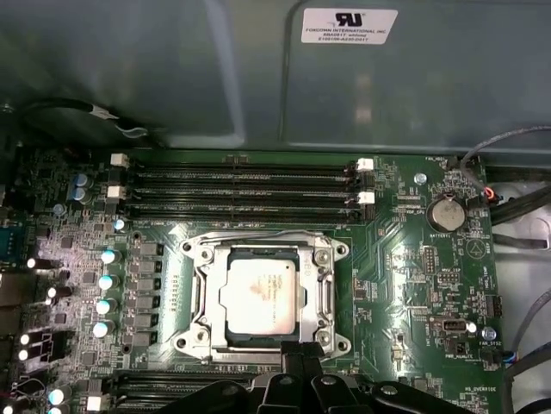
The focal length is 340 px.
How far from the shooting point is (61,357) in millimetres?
194

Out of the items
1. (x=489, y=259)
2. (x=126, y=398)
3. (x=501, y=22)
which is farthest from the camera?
(x=489, y=259)

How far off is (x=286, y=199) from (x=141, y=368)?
0.427 ft

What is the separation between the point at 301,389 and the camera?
100 millimetres

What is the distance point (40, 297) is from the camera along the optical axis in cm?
20.2

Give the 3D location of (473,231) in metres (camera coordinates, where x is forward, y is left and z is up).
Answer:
(0.213, -0.125, -0.013)

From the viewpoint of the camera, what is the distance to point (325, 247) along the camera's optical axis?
205 mm

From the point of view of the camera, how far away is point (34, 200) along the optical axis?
21.3 cm

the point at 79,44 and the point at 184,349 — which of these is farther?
the point at 184,349

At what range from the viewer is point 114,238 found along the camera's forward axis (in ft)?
0.688

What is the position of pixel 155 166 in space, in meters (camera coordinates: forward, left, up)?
(0.216, 0.076, 0.029)

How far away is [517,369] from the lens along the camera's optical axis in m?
0.176

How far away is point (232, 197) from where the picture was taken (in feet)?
0.698

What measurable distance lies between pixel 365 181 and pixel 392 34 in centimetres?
9.5

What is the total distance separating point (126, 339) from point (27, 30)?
0.159 metres

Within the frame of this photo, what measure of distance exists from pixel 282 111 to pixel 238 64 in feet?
0.139

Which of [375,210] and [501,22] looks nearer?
[501,22]

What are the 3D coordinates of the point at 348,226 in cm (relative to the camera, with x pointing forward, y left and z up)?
(21.3, -4.5, -0.9)

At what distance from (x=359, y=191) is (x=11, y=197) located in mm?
203

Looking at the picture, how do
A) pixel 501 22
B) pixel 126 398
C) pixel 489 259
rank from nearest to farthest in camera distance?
pixel 501 22, pixel 126 398, pixel 489 259

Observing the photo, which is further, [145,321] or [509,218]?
[509,218]

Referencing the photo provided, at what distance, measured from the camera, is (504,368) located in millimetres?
187

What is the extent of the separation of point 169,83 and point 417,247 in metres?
0.168
